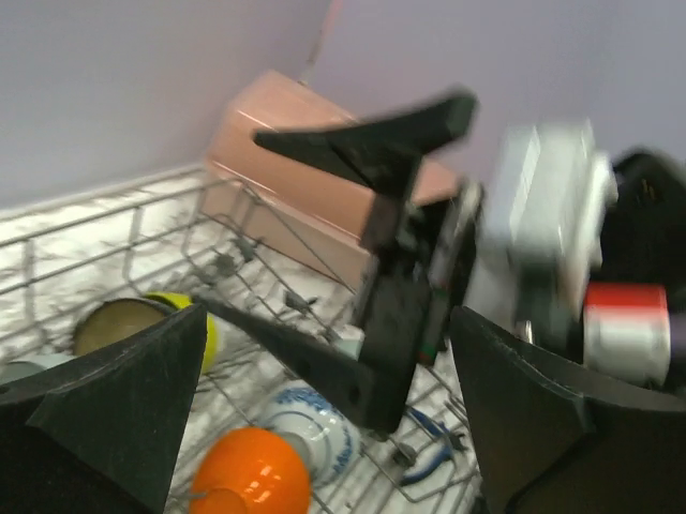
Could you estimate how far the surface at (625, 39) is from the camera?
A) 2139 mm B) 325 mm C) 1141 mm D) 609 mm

D)

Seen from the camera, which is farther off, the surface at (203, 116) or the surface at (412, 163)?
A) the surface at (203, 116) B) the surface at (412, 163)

A)

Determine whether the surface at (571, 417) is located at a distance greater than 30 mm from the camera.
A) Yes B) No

A)

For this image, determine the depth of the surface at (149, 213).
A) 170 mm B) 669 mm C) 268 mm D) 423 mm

B)

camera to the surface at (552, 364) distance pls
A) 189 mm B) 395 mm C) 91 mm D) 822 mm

C)

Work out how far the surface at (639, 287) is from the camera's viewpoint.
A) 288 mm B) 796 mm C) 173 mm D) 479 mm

C)

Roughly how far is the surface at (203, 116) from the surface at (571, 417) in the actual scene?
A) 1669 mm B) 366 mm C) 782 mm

C)

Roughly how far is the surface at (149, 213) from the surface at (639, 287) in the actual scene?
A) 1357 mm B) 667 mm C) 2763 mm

B)

